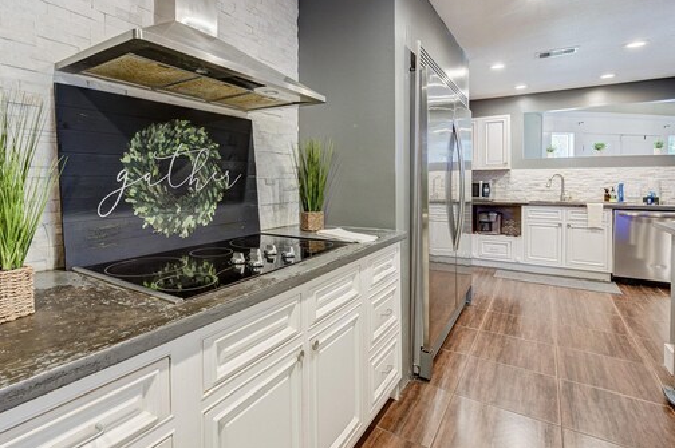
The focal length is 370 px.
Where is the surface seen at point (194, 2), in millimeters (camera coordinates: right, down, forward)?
(-611, -950, 1495)

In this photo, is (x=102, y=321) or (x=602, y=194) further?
(x=602, y=194)

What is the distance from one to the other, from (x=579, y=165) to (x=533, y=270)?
1.67 meters

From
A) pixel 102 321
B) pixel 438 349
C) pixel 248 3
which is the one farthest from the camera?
pixel 438 349

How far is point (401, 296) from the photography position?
7.37 ft

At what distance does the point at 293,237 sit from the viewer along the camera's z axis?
6.30 feet

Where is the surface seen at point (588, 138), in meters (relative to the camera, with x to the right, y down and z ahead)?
(3.70, -1.29, 5.76)

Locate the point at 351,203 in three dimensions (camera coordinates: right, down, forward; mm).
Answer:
(78, -130, 2302)

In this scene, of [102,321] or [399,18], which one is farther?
[399,18]

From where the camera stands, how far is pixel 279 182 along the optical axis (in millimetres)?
2297

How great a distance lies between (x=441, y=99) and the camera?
2.43 meters

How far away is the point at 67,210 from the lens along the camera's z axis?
4.03ft

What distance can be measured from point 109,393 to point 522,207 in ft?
17.7

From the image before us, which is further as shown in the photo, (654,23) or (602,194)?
(602,194)

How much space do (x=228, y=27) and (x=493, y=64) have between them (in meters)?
3.39

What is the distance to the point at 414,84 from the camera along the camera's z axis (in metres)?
2.22

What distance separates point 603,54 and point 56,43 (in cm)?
478

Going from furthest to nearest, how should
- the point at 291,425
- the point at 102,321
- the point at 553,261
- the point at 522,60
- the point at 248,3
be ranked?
the point at 553,261 → the point at 522,60 → the point at 248,3 → the point at 291,425 → the point at 102,321

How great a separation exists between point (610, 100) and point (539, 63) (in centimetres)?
178

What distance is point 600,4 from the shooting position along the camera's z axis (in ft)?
9.33

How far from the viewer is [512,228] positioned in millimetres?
5375

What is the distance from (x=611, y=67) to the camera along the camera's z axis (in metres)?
4.46

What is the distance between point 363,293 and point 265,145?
1.06 meters
